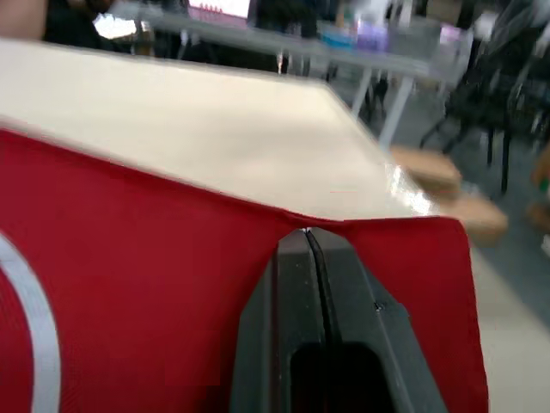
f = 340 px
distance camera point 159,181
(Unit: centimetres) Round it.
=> around 10 cm
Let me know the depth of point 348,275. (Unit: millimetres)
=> around 70 mm
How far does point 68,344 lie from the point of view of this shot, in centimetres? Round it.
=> around 8 cm
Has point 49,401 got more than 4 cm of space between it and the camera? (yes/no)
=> yes
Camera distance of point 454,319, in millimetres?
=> around 98 mm
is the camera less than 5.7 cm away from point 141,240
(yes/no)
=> no
